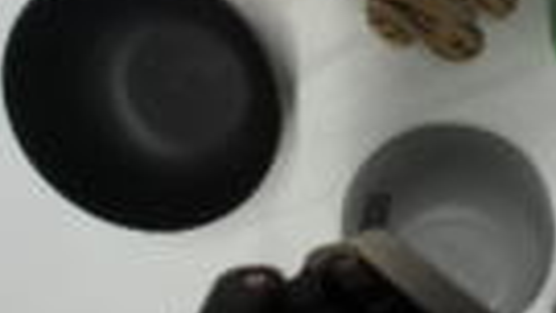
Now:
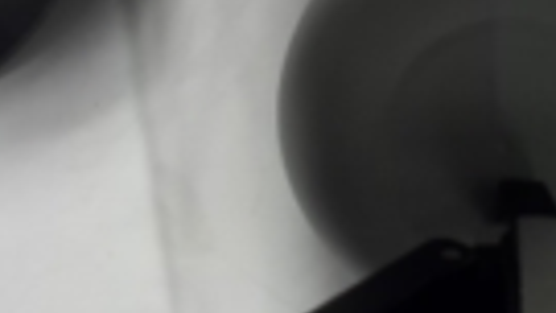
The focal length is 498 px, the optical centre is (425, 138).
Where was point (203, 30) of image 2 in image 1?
[305, 171]
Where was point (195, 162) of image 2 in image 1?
[291, 236]
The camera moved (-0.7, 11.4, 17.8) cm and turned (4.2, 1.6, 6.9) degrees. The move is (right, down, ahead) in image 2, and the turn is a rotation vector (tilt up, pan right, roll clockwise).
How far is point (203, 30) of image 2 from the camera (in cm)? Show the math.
Match in image 1: (305, 171)
Lens distortion: small
With the camera's turn undone = (305, 171) rotated by (-4.2, -1.6, -6.9) degrees = (296, 223)
Parallax in y = 223 - 30 = 193 px
Pixels from centre = 223 - 138 = 85 px
Depth = (focal length × move down - pixels from centre × move ahead) / parallax = (498 × 11.4 - 85 × 17.8) / 193 = (5677.2 - 1513) / 193 = 4164.2 / 193 = 21.6 cm
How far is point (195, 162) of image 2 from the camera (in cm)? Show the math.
Match in image 1: (291, 236)
Lens distortion: small
With the camera's turn undone = (291, 236) rotated by (-4.2, -1.6, -6.9) degrees = (289, 292)
Parallax in y = 292 - 162 = 130 px
Pixels from centre = 292 - 138 = 154 px
Depth = (focal length × move down - pixels from centre × move ahead) / parallax = (498 × 11.4 - 154 × 17.8) / 130 = (5677.2 - 2741.2) / 130 = 2936 / 130 = 22.6 cm
